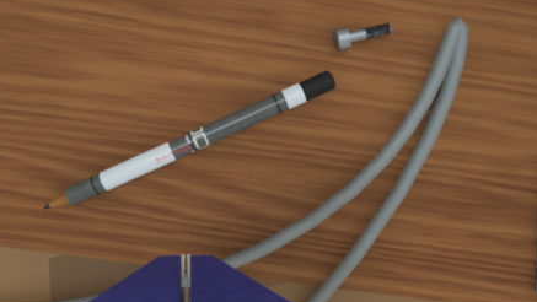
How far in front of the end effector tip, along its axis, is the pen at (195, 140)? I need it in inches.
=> Approximately 3.6 inches.
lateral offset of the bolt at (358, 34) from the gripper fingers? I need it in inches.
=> Right by 2.9 inches.
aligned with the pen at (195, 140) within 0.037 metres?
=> Yes.
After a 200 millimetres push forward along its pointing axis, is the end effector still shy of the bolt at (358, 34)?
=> No.
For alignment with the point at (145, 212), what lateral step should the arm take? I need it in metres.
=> Left by 0.018 metres.
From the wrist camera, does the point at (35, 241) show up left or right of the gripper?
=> Left.
